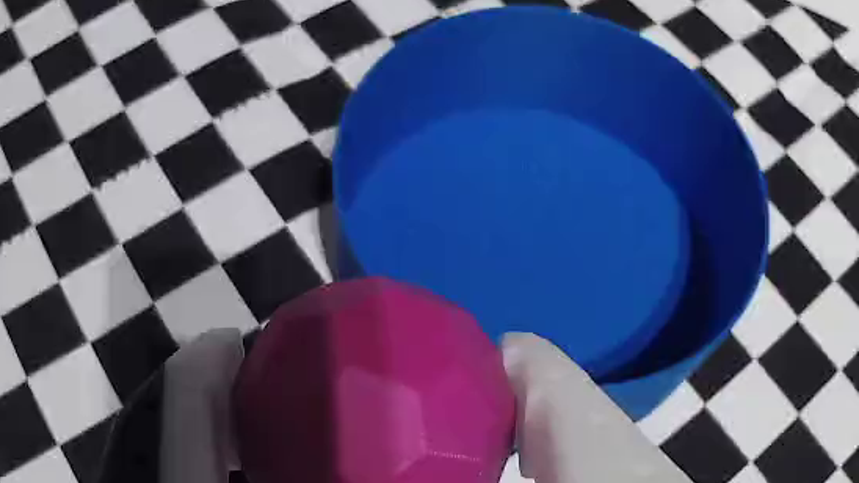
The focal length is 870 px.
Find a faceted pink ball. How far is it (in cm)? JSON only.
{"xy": [373, 400], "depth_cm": 9.5}
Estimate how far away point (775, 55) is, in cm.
27.0
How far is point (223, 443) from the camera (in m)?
0.100
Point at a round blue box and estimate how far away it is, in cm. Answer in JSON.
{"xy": [536, 168], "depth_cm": 23.7}
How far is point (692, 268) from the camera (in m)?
0.221
